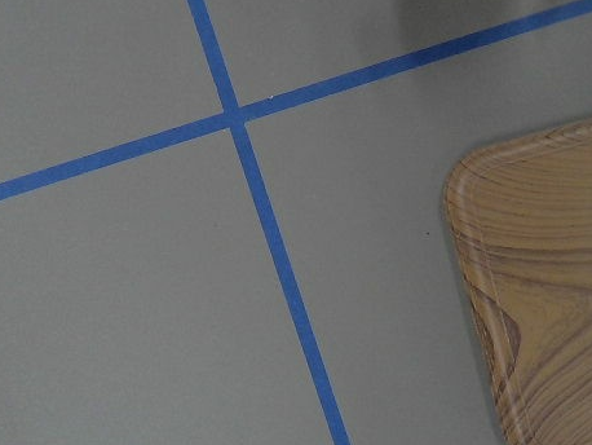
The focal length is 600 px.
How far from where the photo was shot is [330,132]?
39.6 cm

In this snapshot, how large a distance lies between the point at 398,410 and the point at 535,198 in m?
0.168

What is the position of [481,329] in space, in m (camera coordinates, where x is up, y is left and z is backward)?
(-0.072, -0.125, -0.402)

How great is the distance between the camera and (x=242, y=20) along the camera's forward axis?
391 mm

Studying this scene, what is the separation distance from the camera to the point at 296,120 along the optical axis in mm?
395

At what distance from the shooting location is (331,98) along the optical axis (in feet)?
1.299

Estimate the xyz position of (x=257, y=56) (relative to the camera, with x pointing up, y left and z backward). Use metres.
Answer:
(0.107, 0.025, -0.392)

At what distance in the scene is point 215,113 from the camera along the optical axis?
1.284 feet

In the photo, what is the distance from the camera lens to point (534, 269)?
39.7cm

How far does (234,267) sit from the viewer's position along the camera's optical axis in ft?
1.294

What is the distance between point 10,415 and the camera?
387mm

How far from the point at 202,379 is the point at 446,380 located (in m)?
0.165

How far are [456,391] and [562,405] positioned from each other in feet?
0.234

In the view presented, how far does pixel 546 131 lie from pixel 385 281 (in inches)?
5.67

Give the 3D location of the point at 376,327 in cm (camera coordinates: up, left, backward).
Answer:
(-7.1, -5.4, -40.1)

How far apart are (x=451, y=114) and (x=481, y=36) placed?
5.4 cm

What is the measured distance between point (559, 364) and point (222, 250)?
0.238 m

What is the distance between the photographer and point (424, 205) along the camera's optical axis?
0.401m
